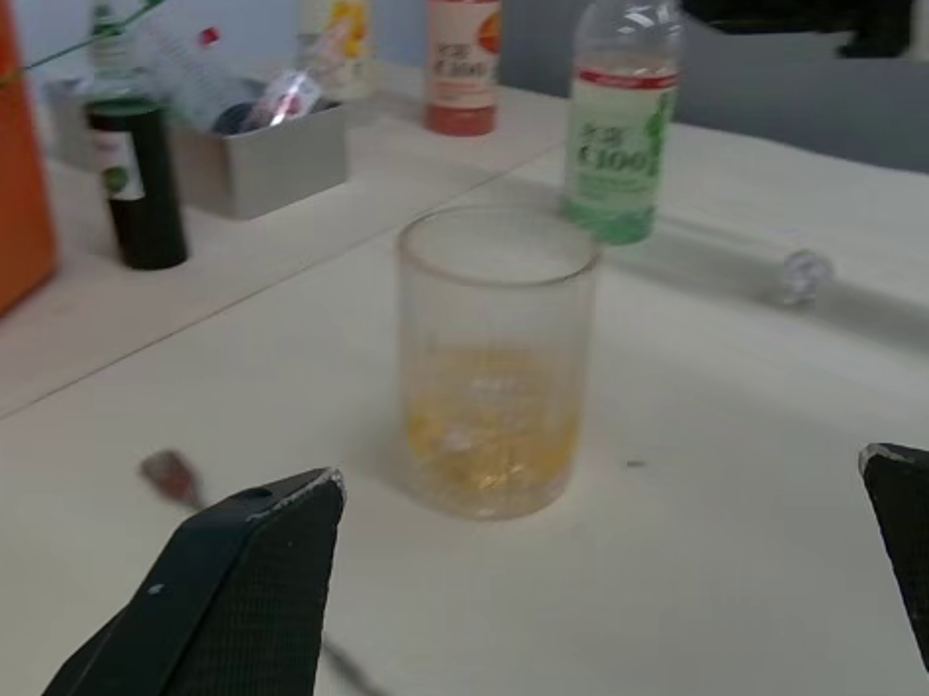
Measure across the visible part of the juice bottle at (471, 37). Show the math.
Actual span: about 5.6 cm
Edge pixels: (430, 37), (499, 38)
Span in pixels = sqrt((499 - 430)^2 + (38 - 37)^2) = 69 px
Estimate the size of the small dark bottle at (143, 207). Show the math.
Actual span: about 8.6 cm
Edge pixels: (122, 98), (156, 269)
Span in pixels = sqrt((156 - 122)^2 + (269 - 98)^2) = 174 px
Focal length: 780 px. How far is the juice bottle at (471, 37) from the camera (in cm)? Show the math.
Distance = focal length * actual span / span in pixels = 780 * 5.6 / 69 = 63.3 cm
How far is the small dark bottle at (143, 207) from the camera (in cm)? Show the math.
Distance = focal length * actual span / span in pixels = 780 * 8.6 / 174 = 38.6 cm
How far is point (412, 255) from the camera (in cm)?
24.3
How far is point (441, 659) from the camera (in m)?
0.223
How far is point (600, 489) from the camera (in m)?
0.293
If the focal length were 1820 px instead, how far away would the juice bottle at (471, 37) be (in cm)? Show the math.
Distance = focal length * actual span / span in pixels = 1820 * 5.6 / 69 = 147.7 cm
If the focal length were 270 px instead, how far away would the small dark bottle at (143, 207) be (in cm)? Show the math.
Distance = focal length * actual span / span in pixels = 270 * 8.6 / 174 = 13.3 cm
